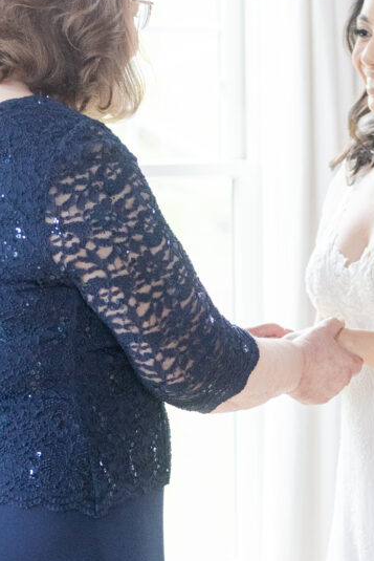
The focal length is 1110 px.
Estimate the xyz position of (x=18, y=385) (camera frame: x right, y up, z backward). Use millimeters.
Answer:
(-219, -136, -1445)

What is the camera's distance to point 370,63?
205 centimetres

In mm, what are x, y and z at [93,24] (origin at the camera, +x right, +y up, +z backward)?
(-123, 338, -1494)

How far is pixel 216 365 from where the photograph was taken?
5.04 feet

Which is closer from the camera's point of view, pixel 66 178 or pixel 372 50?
pixel 66 178

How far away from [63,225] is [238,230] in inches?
70.2

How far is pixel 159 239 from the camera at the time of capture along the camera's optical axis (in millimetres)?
1432

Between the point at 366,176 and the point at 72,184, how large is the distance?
99 cm

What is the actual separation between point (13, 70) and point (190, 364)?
453 mm

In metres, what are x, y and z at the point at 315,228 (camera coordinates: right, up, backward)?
(0.34, 0.14, -2.91)

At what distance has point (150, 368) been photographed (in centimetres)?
148

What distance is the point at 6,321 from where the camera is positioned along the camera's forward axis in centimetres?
143

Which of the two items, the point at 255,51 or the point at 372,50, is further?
the point at 255,51

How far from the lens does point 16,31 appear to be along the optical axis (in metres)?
1.48

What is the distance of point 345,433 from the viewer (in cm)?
216

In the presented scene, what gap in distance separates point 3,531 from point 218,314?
1.35 ft

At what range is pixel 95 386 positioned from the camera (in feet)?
4.92

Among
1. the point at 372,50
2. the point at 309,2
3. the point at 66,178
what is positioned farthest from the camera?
the point at 309,2

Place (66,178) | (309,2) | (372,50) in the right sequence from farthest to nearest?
(309,2) → (372,50) → (66,178)

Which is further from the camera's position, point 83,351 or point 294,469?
point 294,469

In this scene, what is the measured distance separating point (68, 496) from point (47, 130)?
0.48m

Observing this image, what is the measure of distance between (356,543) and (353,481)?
117 millimetres

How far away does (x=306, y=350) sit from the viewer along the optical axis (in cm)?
185
